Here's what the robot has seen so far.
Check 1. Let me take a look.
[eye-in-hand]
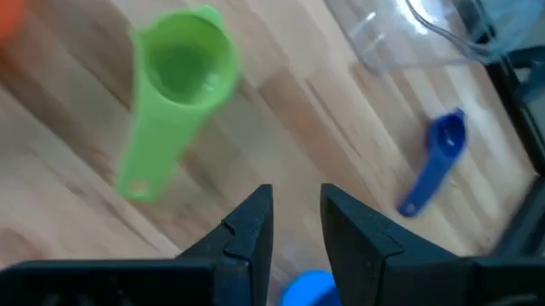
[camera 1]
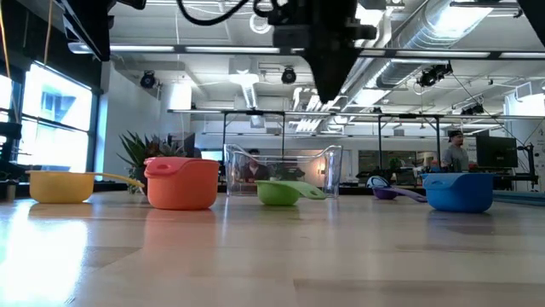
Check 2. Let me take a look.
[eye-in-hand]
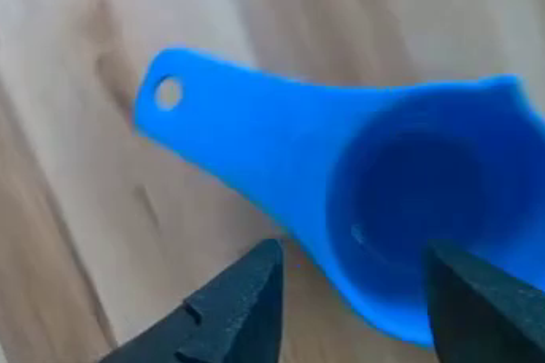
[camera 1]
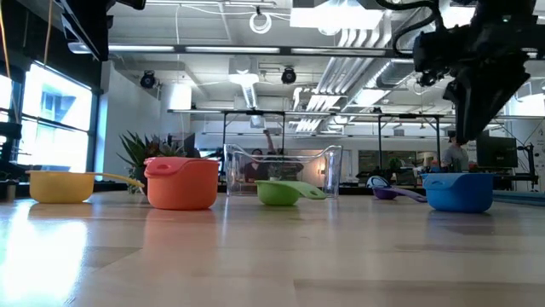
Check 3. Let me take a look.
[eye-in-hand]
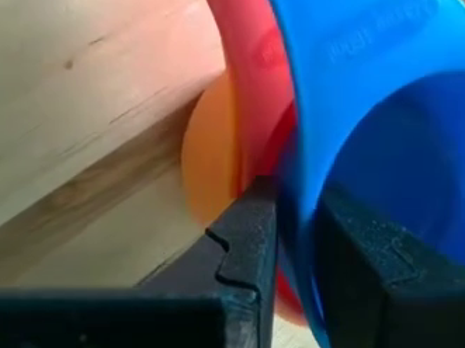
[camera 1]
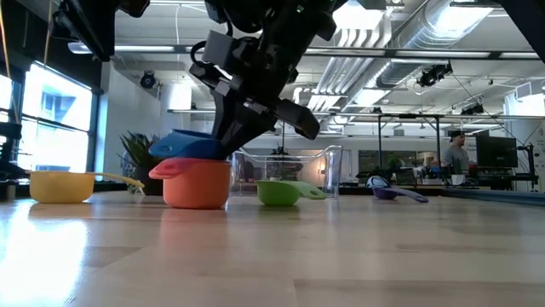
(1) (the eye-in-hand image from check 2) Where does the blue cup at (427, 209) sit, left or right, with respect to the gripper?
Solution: Right, as far as I can tell.
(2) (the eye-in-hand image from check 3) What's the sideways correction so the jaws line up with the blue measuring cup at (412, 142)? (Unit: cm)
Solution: My estimate is 3.1cm to the right.
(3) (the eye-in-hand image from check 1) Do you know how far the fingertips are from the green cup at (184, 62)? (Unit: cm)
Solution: approx 16.3cm
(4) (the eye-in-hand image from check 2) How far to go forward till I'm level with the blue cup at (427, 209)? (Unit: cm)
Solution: 8.0cm or so.
